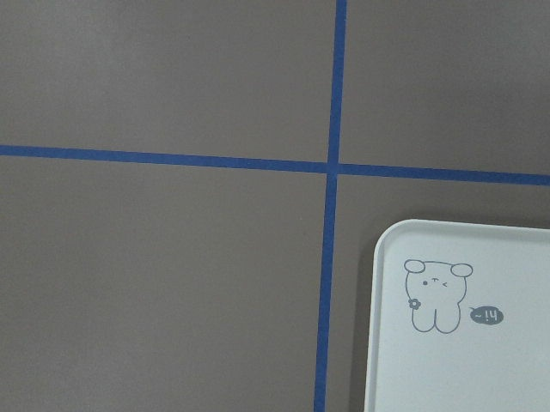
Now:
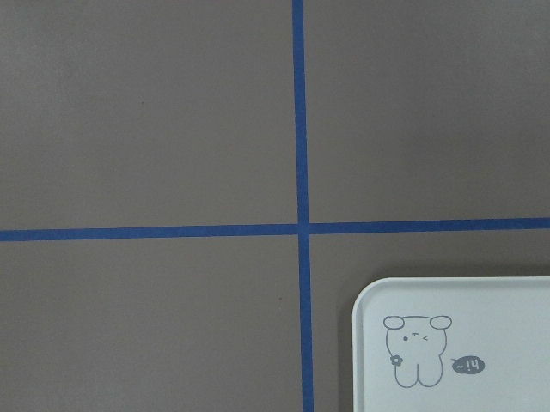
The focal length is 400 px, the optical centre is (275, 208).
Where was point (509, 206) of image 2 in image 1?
[538, 162]
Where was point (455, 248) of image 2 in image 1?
[481, 198]
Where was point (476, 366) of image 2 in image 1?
[494, 317]
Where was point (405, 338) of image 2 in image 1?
[424, 283]
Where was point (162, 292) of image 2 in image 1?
[191, 218]
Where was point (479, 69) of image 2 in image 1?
[516, 28]
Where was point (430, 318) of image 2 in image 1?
[451, 265]
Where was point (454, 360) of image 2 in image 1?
[472, 309]
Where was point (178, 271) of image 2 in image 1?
[207, 199]
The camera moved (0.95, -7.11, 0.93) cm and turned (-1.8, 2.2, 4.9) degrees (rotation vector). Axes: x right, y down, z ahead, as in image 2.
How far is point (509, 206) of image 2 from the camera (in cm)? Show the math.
Match in image 1: (538, 162)
Lens distortion: small
Corrected for the turn = (538, 162) rotated by (1.8, -2.2, -4.9) degrees = (512, 129)
Disparity in y = 129 - 206 = -77 px
Pixels from centre = 129 - 208 = -79 px
Depth = (focal length × move down - pixels from centre × move ahead) / disparity = (400 × (-7.11) - (-79) × 0.93) / (-77) = (-2844 - (-73.47)) / (-77) = -2770.53 / (-77) = 36.0 cm
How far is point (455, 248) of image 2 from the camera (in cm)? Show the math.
Match in image 1: (481, 198)
Lens distortion: small
Corrected for the turn = (481, 198) rotated by (1.8, -2.2, -4.9) degrees = (460, 169)
Disparity in y = 169 - 248 = -79 px
Pixels from centre = 169 - 208 = -39 px
Depth = (focal length × move down - pixels from centre × move ahead) / disparity = (400 × (-7.11) - (-39) × 0.93) / (-79) = (-2844 - (-36.27)) / (-79) = -2807.73 / (-79) = 35.5 cm
